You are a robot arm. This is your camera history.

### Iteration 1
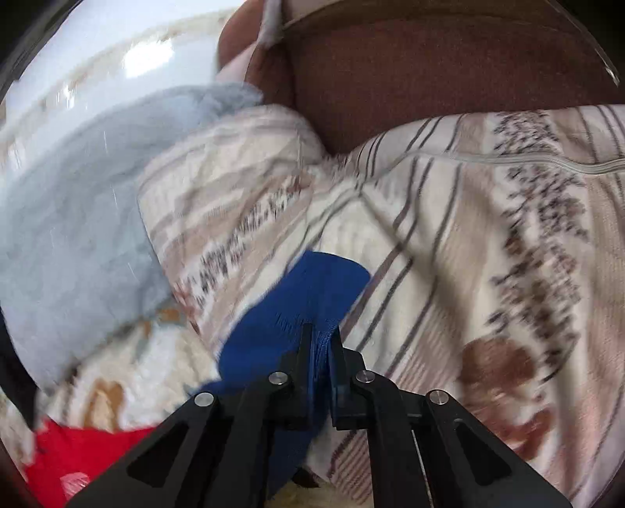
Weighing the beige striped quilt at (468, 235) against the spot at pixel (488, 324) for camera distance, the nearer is the spot at pixel (488, 324).

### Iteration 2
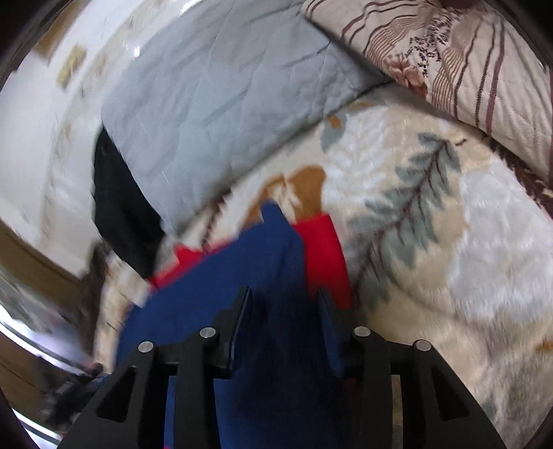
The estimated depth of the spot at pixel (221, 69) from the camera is 23 cm.
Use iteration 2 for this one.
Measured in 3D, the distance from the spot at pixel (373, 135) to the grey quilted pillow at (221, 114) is 20 cm.
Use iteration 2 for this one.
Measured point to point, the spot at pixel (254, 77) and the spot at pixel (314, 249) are 25 cm apart.
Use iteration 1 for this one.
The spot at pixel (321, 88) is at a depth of 29 cm.
